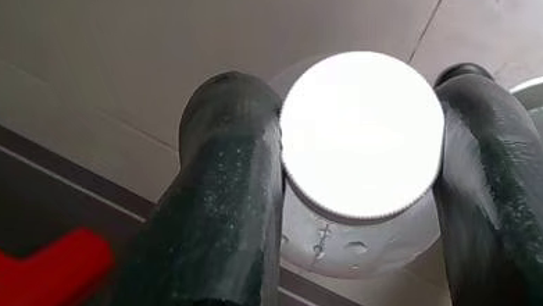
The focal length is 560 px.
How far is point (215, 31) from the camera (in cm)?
65.3
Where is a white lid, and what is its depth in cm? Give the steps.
Location: (360, 132)
Edges: (362, 52), (362, 217)
Size in the image = 217 − 52 = 165 px
Actual size ≈ 2.8 cm
Distance from the camera = focal length × actual size ÷ size in the image = 560 × 2.8 ÷ 165 = 9.5 cm
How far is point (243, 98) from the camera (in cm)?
9.4
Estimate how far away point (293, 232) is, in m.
0.105
